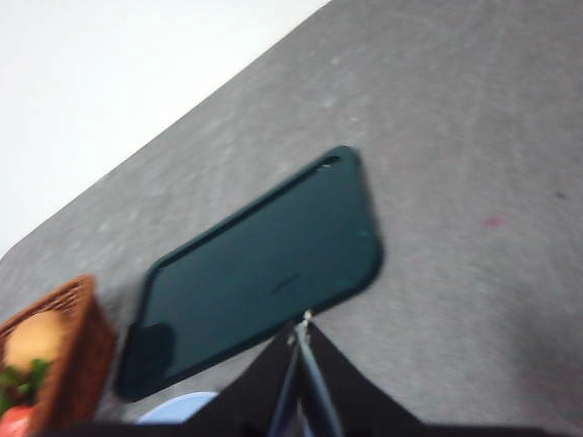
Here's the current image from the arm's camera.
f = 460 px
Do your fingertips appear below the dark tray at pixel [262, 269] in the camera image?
yes
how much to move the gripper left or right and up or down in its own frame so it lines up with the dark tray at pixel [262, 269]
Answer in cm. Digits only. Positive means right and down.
[-3.1, 8.3]
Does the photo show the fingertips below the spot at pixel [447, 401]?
no
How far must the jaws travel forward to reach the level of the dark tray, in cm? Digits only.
24.0
